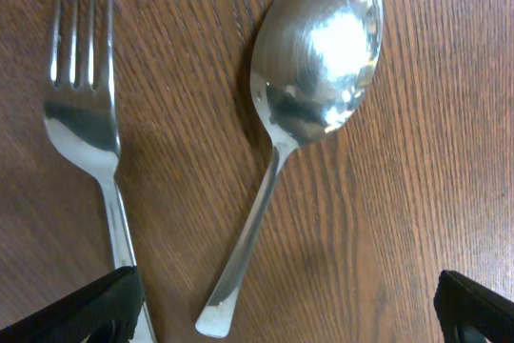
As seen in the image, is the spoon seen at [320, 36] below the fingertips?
No

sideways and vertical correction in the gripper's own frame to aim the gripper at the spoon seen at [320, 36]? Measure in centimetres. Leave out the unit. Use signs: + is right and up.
1.1, 6.9

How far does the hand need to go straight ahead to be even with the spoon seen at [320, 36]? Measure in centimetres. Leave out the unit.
4.0

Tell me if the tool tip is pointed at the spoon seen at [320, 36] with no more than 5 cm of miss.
No

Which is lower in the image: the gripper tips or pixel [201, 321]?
Pixel [201, 321]

